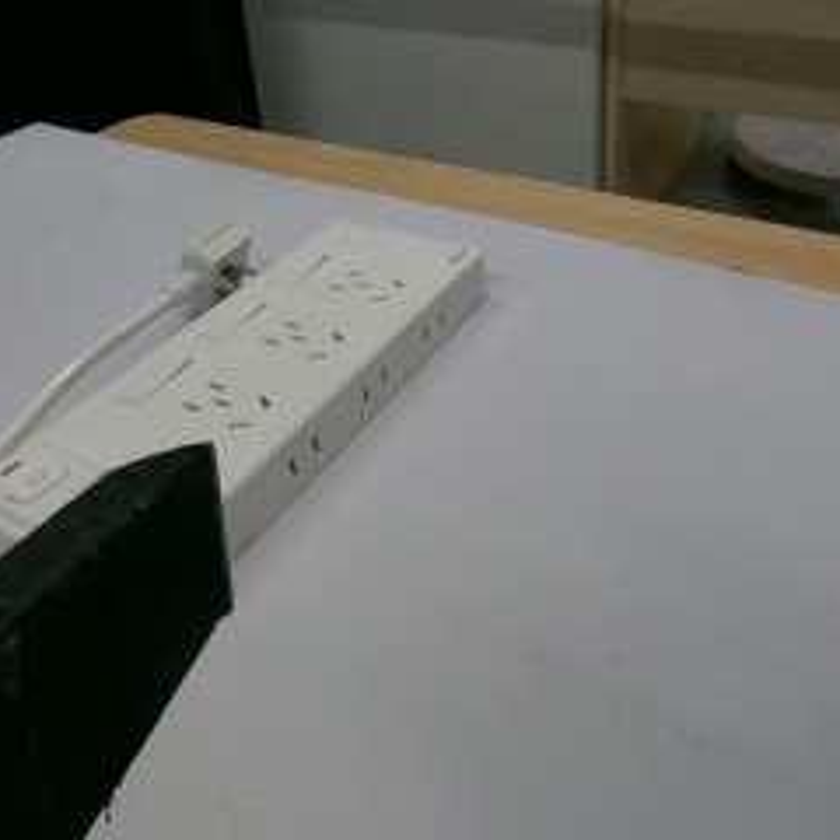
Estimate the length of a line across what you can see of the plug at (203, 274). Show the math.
Real size ≈ 4.2 cm
Edges: (180, 298), (242, 236)
Apparent size = √((242 - 180)² + (298 - 236)²) = 88 px
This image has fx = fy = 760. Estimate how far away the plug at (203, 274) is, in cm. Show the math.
Distance from the camera = focal length · real size / apparent size = 760 · 4.2 / 88 = 36.3 cm
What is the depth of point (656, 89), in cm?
141.7
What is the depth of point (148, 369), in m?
0.292
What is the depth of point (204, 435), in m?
0.260
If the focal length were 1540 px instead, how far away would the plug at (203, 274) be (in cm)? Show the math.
Distance from the camera = focal length · real size / apparent size = 1540 · 4.2 / 88 = 73.5 cm
